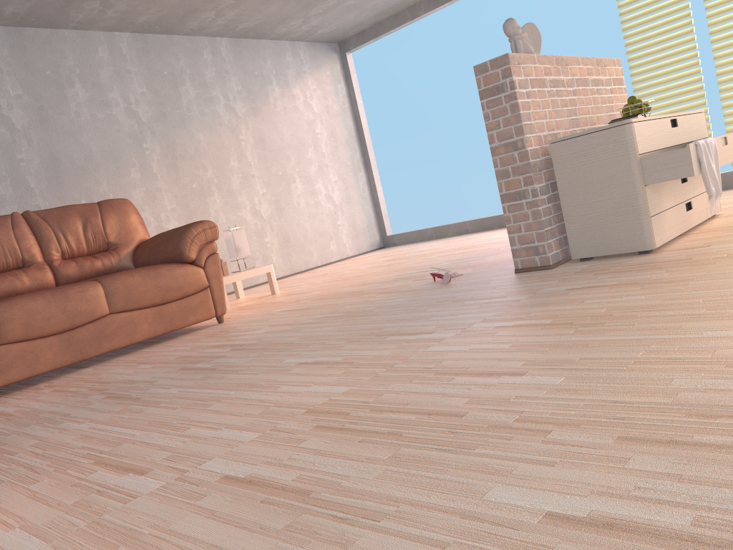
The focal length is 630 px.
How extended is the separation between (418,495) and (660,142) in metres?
2.61

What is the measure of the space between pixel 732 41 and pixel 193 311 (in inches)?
176

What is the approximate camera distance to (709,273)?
2205 mm

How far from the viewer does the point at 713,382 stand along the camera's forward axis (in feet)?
4.07

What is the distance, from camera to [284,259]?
6588 mm

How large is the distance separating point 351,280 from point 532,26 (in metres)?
2.21

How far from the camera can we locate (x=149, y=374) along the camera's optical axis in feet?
9.08

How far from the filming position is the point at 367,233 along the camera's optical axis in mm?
7519

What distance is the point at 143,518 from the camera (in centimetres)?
122

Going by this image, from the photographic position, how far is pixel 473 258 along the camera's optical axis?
434 centimetres

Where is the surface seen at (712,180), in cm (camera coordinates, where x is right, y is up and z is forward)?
(155, 42, 284)

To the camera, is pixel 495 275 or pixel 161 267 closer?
pixel 495 275

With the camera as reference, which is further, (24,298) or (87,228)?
(87,228)

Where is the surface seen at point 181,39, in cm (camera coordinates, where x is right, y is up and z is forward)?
(-174, 221, 596)

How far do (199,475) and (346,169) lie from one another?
6220 mm

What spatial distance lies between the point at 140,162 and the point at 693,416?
17.3 ft

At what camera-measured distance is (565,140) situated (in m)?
3.03

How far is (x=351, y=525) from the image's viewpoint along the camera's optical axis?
100cm

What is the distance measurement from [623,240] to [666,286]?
83 cm

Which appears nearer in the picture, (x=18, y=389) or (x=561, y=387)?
(x=561, y=387)

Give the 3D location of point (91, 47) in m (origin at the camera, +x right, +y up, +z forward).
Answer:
(-2.31, 1.91, 5.33)

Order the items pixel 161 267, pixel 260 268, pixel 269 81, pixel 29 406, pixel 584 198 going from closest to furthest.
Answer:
pixel 29 406, pixel 584 198, pixel 161 267, pixel 260 268, pixel 269 81

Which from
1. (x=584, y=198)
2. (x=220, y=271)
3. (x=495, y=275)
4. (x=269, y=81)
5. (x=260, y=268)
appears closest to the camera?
(x=584, y=198)
